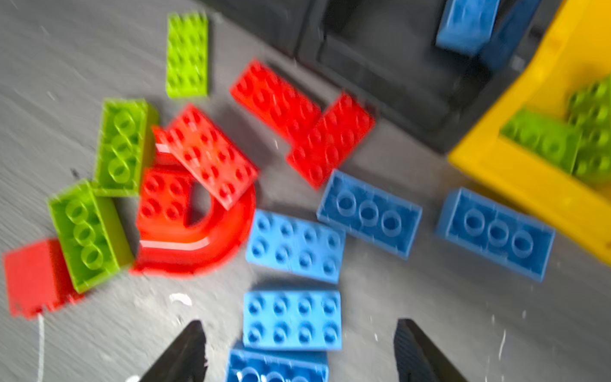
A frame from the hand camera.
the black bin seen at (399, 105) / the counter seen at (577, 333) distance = 191 millimetres
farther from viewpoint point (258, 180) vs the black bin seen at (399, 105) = point (258, 180)
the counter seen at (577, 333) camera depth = 205 millimetres
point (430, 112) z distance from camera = 179 millimetres
